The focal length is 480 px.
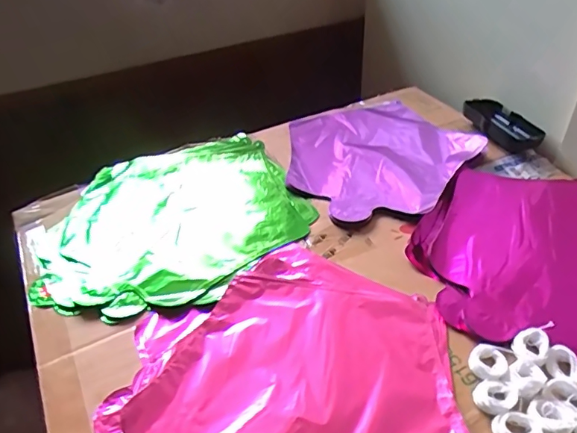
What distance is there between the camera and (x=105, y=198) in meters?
0.58

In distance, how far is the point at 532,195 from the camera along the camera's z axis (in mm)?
545

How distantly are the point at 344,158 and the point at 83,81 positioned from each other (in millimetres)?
757

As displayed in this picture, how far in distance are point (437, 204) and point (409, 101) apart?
0.28 metres

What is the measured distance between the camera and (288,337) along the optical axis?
39.6cm

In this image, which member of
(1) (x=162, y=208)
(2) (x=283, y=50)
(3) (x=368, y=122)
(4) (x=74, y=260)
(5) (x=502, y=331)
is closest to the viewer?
(5) (x=502, y=331)

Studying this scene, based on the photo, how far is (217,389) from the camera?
36.3 cm

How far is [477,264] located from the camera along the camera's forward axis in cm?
44.5

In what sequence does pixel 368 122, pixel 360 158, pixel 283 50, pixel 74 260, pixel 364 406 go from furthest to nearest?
1. pixel 283 50
2. pixel 368 122
3. pixel 360 158
4. pixel 74 260
5. pixel 364 406

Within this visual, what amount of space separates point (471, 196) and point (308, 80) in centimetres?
82.4

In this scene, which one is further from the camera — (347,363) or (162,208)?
(162,208)

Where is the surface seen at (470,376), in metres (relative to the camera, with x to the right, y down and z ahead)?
(0.137, 0.120, 0.365)

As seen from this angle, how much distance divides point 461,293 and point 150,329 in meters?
0.27

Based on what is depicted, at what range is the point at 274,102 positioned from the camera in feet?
4.28

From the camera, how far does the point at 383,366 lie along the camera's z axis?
14.58 inches

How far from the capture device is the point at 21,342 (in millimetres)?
1122

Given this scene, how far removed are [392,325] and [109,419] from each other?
0.23m

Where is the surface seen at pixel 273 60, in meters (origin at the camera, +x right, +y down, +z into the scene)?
(-0.037, -0.379, 1.175)

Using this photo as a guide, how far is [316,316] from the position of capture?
0.41 metres

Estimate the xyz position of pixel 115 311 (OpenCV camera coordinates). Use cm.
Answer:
(-15.2, 8.4, 42.7)

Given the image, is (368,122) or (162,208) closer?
(162,208)

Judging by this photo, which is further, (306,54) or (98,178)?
(306,54)

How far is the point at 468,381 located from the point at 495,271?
0.12 metres
